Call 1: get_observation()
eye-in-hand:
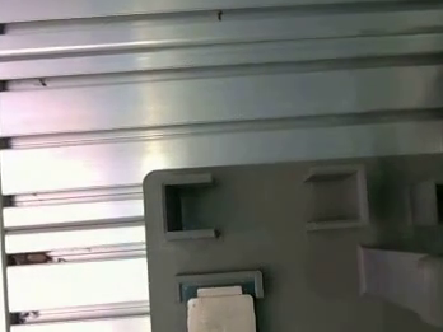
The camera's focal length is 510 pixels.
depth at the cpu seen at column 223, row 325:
313 millimetres
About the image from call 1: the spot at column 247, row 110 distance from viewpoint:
351 millimetres
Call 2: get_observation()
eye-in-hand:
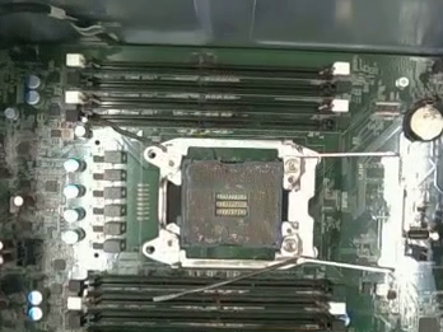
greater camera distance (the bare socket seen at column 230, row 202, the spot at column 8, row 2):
the bare socket seen at column 230, row 202
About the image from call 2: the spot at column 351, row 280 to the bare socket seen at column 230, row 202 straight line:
87 millimetres
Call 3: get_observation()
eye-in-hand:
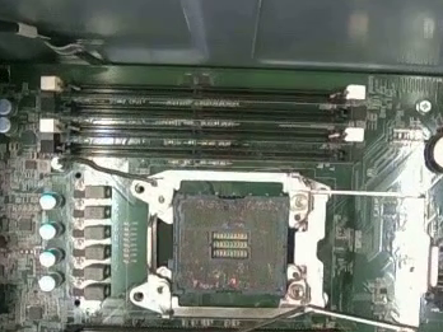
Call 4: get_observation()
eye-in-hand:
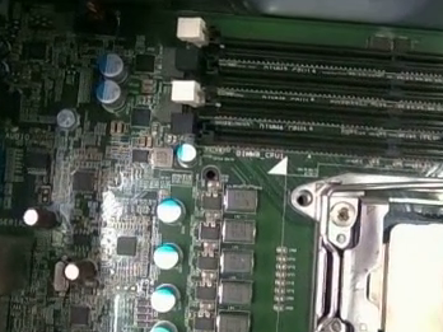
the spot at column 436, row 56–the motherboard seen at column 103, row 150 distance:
121 millimetres
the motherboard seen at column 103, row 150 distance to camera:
179 millimetres
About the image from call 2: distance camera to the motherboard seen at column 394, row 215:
296 millimetres
